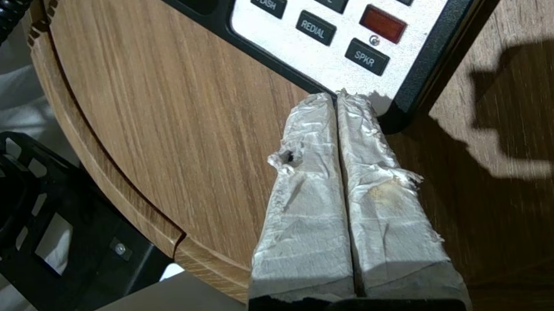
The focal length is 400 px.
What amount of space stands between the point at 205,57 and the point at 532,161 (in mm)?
163

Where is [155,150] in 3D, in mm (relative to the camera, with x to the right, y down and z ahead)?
(-75, -4, 253)

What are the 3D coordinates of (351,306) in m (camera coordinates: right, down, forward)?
(0.012, 0.024, 0.065)

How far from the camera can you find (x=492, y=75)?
0.495ft

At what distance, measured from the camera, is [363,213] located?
0.083 meters

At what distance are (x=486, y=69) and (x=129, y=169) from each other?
0.216 m

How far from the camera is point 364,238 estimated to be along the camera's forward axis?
78 millimetres

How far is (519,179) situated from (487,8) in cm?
6.8

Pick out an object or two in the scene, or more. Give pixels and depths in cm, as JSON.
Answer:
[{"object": "white keypad panel", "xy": [335, 67], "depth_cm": 14.8}, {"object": "SPKR key", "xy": [366, 57], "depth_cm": 13.9}]

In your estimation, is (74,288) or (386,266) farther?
(74,288)

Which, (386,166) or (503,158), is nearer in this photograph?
(386,166)

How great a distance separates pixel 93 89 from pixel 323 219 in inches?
9.25

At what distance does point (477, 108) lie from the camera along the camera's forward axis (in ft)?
0.513

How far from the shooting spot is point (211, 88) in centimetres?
22.1

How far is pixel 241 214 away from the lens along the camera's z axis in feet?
0.754

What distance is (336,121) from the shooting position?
0.112 m

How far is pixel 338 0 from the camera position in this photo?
138 mm

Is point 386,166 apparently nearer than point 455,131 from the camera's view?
Yes
